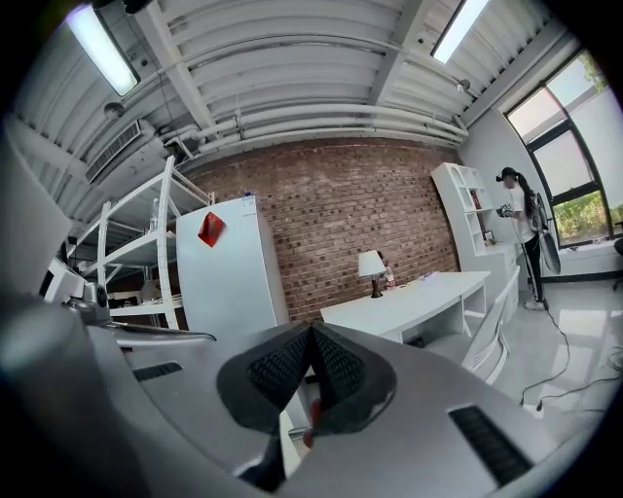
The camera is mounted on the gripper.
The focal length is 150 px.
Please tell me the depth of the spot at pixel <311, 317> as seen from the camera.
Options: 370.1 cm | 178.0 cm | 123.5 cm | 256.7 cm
123.5 cm
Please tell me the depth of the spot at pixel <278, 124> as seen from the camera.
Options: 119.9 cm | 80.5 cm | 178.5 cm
119.9 cm
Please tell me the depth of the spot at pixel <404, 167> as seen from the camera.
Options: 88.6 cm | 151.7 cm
151.7 cm
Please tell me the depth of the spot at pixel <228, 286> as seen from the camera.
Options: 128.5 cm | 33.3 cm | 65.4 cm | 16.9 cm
65.4 cm
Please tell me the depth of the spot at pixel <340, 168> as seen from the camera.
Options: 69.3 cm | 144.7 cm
144.7 cm
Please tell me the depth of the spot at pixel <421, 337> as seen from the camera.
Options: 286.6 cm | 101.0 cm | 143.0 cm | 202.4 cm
101.0 cm
